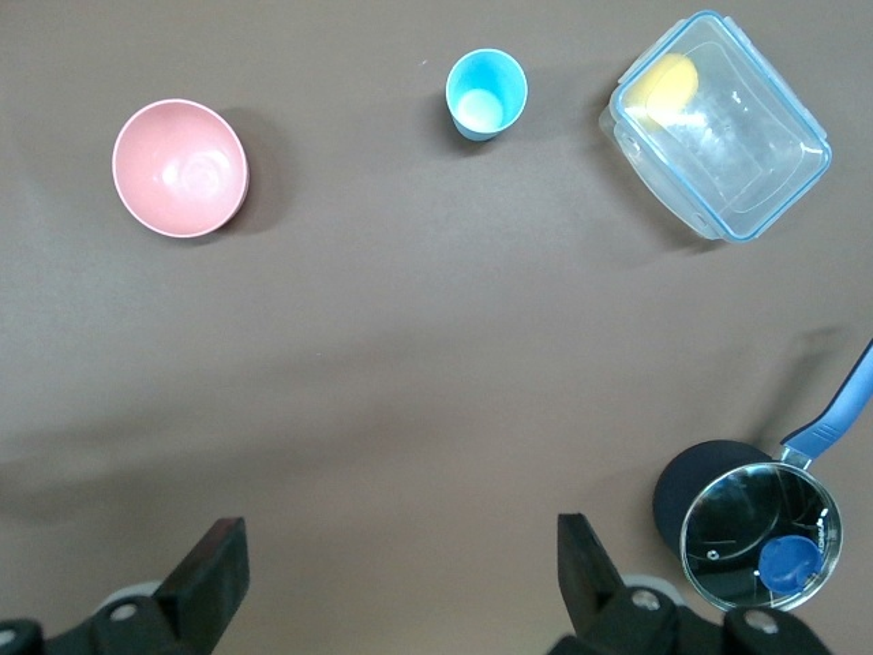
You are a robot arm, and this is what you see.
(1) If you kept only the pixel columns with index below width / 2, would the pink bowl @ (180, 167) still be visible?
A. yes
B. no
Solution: A.
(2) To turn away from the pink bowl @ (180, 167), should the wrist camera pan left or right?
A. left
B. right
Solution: B.
